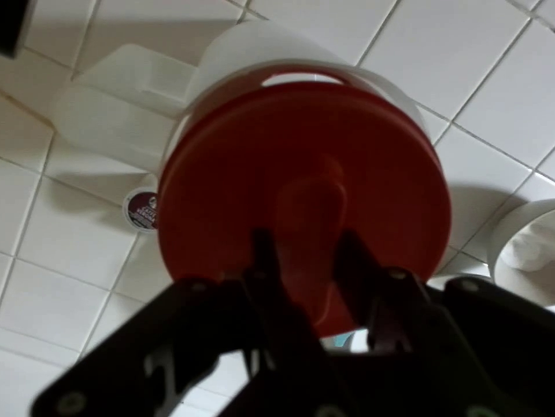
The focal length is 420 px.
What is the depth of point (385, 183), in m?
0.155
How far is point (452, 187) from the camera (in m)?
0.440
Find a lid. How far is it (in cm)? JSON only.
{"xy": [305, 163], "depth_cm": 15.0}
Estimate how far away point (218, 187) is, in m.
0.159
